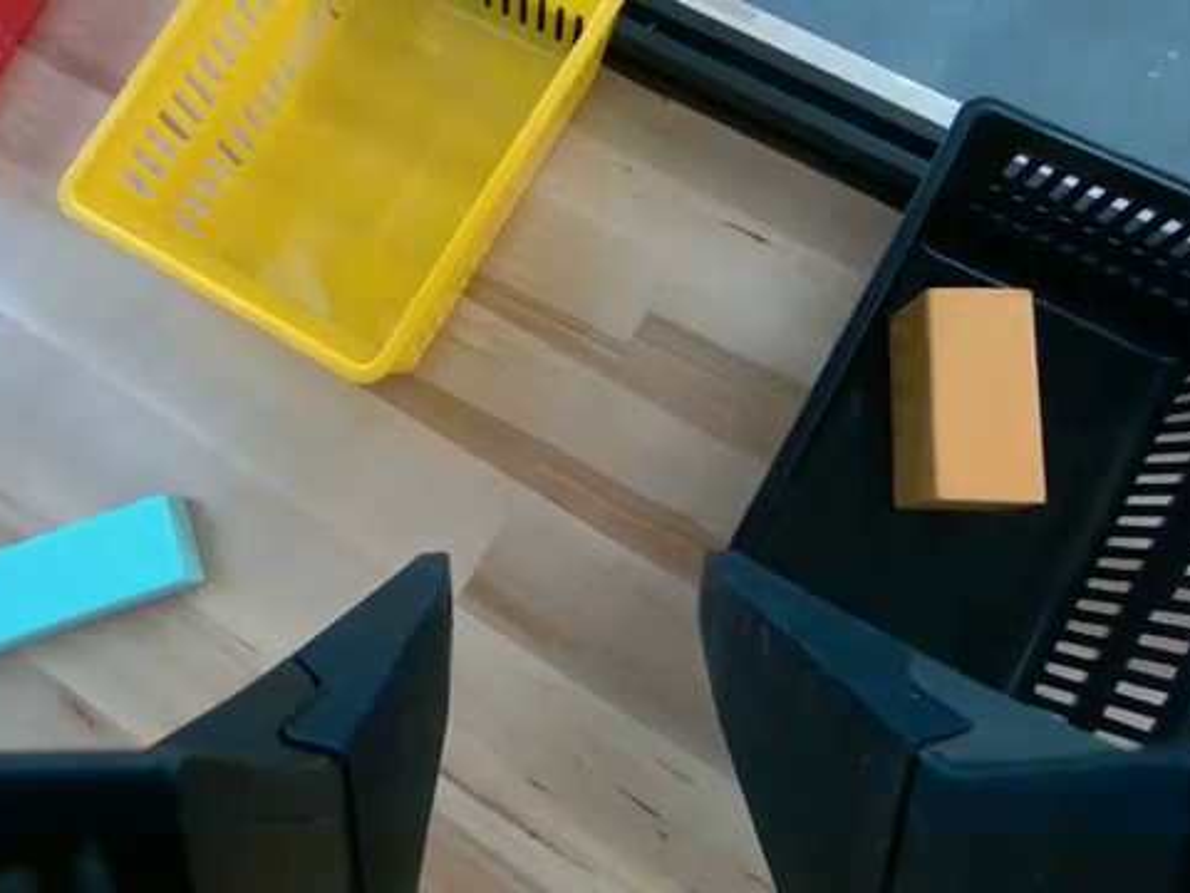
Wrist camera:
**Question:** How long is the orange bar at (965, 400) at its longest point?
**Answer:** 6.2 cm

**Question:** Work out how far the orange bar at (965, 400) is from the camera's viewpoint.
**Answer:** 22.0 cm

